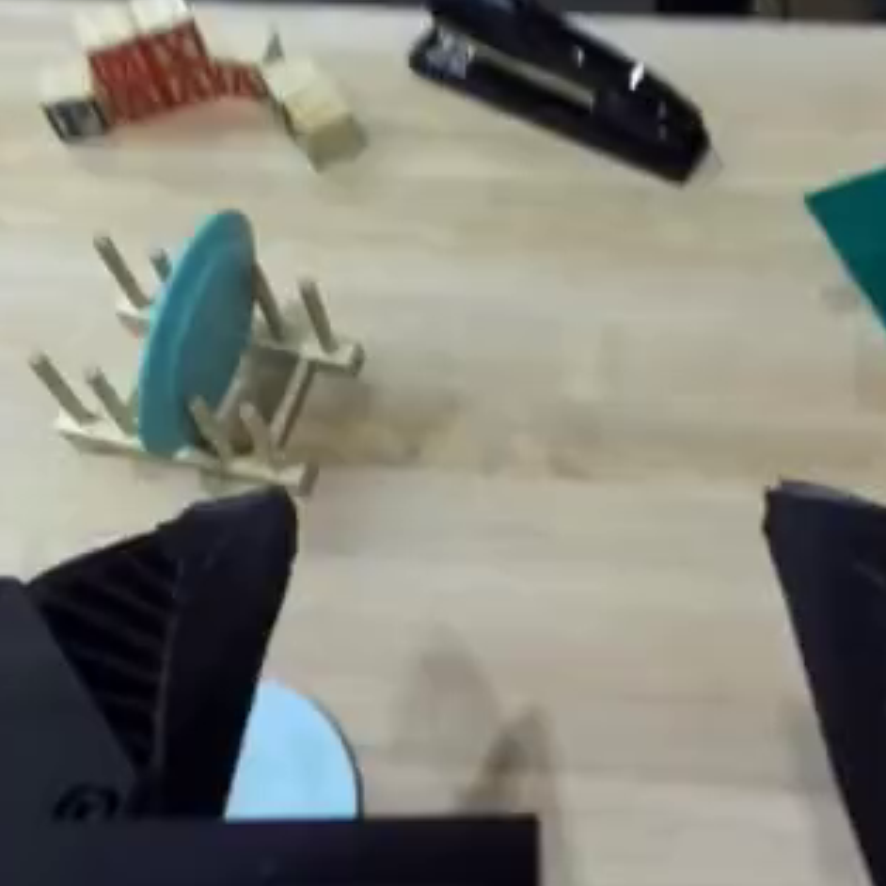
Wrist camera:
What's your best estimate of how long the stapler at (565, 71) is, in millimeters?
168mm or so.
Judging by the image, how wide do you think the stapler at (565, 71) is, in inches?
I'd put it at 2.2in.
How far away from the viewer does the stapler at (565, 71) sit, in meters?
Depth: 0.562m.
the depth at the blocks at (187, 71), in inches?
Roughly 23.0in.
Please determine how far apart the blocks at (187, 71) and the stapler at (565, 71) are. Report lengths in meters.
It's about 0.215m.
